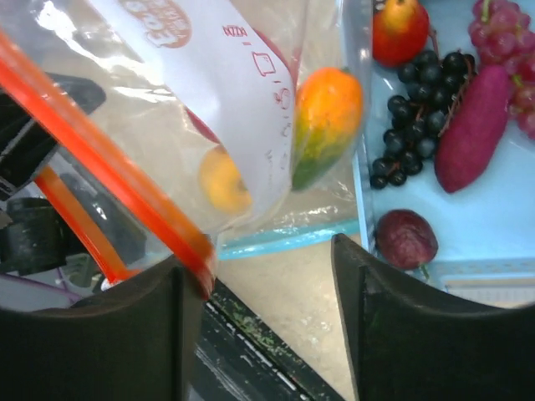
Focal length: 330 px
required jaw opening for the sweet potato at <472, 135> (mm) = 43
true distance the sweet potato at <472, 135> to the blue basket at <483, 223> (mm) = 99
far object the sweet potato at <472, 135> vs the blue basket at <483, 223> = blue basket
